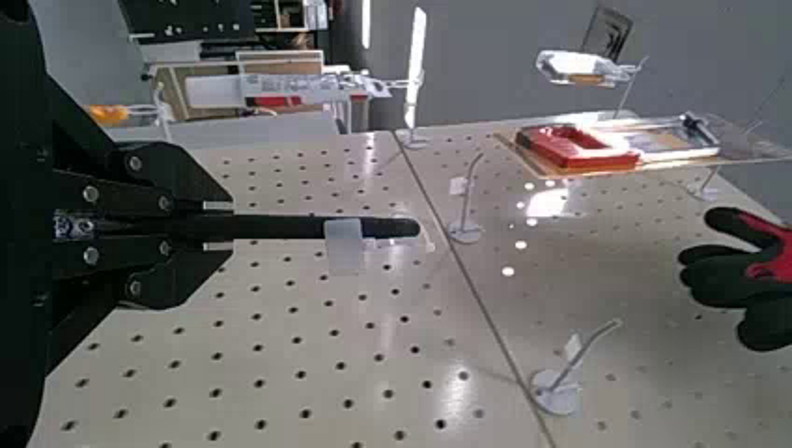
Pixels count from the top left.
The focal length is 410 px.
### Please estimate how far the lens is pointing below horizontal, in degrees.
42 degrees

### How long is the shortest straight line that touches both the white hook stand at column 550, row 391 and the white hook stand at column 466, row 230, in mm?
140 mm

